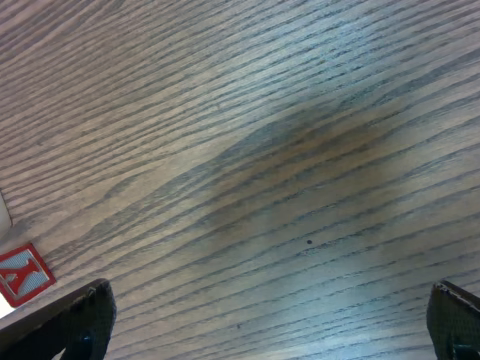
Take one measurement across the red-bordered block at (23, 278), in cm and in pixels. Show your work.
Physical size ~ 2.9 cm
Edges: (6, 253), (34, 295)
Size in pixels = sqrt((34 - 6)**2 + (295 - 253)**2) = 50 px
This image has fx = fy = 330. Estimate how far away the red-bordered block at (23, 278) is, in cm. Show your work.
Depth = focal length * physical size / size in pixels = 330 * 2.9 / 50 = 19.1 cm
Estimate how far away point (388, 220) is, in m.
0.158
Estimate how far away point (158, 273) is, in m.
0.185
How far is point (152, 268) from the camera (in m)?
0.185
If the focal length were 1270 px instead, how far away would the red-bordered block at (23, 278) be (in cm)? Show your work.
Depth = focal length * physical size / size in pixels = 1270 * 2.9 / 50 = 73.7 cm
